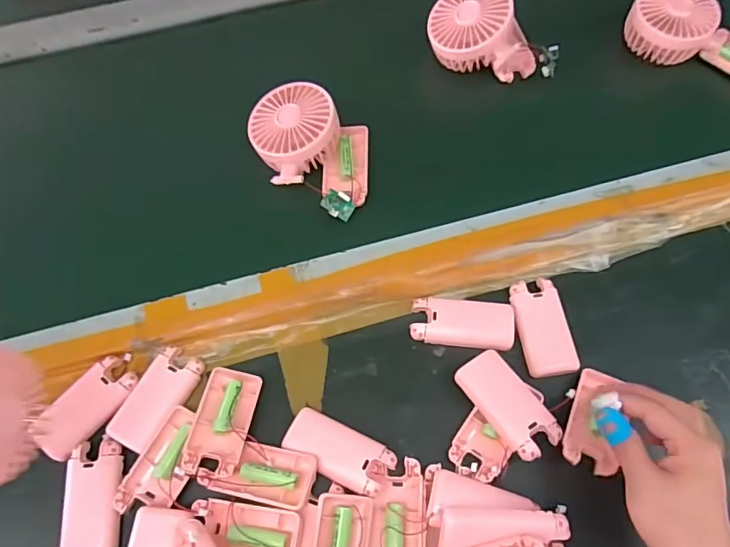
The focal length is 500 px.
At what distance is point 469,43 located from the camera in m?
0.556

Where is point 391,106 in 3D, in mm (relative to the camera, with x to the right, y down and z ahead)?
(32, -210, 671)

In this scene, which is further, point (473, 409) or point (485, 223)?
point (485, 223)

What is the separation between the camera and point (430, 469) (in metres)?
0.396

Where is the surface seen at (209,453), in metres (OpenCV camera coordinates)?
(-0.130, 0.151, 0.395)

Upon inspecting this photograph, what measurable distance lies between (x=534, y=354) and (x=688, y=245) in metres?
0.203

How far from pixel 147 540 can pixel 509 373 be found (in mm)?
325

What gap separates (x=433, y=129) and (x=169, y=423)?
1.583 feet

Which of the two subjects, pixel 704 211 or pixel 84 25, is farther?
pixel 84 25

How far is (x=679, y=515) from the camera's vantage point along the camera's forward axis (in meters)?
0.307

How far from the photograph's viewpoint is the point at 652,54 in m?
0.587

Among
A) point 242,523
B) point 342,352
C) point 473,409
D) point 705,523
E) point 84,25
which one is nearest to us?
point 705,523

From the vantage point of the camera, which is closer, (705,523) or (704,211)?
(705,523)

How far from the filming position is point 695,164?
534 millimetres

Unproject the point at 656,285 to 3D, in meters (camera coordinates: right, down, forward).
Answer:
(0.281, 0.015, 0.490)

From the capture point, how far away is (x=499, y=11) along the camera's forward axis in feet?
1.791

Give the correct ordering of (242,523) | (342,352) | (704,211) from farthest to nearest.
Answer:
(704,211), (342,352), (242,523)

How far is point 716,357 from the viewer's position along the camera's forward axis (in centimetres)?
45.5

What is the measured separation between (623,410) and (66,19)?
2.283 ft

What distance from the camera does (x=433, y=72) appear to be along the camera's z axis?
65.2cm

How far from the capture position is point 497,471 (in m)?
0.394

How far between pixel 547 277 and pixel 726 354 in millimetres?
171

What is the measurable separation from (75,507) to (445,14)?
0.592 metres
